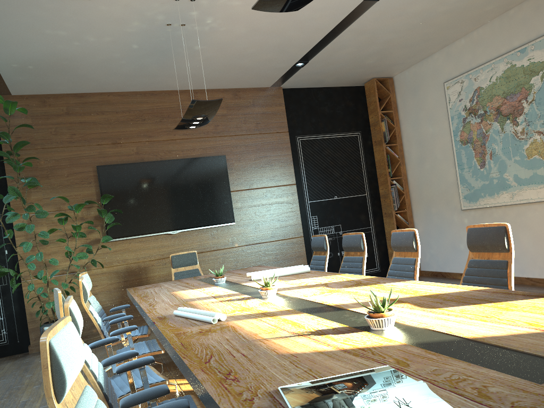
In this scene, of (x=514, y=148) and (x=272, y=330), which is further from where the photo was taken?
(x=514, y=148)

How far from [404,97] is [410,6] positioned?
2892 millimetres

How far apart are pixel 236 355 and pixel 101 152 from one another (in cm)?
595

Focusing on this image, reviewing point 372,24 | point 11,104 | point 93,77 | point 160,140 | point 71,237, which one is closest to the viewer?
point 11,104

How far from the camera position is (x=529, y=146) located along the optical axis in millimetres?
6239

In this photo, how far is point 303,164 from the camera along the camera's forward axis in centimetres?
850

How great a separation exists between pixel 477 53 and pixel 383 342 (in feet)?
20.7

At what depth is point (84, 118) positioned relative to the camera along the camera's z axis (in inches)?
281

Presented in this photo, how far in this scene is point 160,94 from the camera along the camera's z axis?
297 inches

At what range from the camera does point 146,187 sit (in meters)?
7.34

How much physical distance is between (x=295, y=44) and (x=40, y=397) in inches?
204

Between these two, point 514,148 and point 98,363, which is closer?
point 98,363

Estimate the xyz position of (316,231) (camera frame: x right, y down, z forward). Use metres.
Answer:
(0.81, 0.10, 8.52)

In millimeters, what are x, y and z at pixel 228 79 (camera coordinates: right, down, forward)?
(-697, -2325, 7479)

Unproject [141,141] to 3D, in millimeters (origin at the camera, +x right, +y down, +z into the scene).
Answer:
(-2055, -1335, 7415)

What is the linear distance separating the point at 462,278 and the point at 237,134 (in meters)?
5.21

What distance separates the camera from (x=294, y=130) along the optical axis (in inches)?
333

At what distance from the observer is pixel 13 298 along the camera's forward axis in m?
6.78

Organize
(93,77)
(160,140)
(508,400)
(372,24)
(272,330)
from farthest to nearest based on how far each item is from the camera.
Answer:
(160,140) → (93,77) → (372,24) → (272,330) → (508,400)

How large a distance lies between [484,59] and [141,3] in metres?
4.81

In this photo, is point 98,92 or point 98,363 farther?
point 98,92

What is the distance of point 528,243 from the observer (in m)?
6.48

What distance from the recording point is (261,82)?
787 cm
